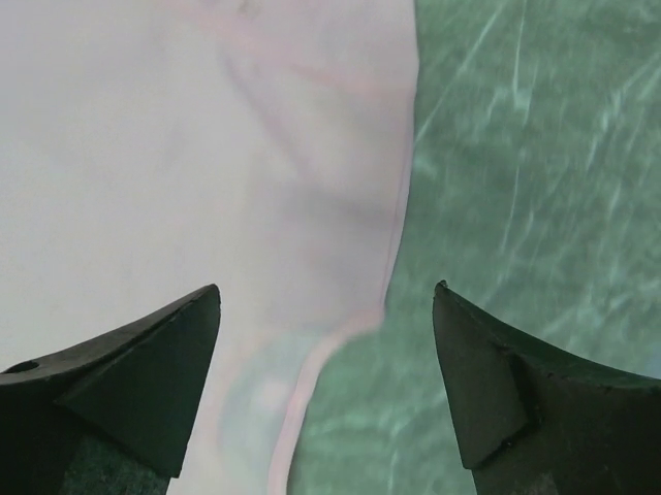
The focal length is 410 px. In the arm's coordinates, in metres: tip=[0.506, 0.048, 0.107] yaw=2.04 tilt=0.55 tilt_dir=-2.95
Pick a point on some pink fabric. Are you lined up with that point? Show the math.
Pink fabric: at (191, 144)
Going straight down, the gripper lands at: (305, 223)
Error right in the picture ≈ -0.057 m
Error up in the picture ≈ 0.046 m
Picture right, in the arm's axes = (cos(yaw), sin(yaw)) = (cos(2.04), sin(2.04)) = (-0.452, 0.892)
Picture up, in the arm's axes = (-sin(yaw), cos(yaw)) = (-0.892, -0.452)
Move = error right × picture right + error up × picture up = -0.057 × (-0.452, 0.892) + 0.046 × (-0.892, -0.452) = (-0.015, -0.072) m
Target = tip + move = (0.506, 0.048) + (-0.015, -0.072) = (0.491, -0.024) m
Length of the move = √((-0.015)² + (-0.072)²) = 0.074 m
Lined up (within 0.02 m)? 0.074 ≥ 0.02, so no
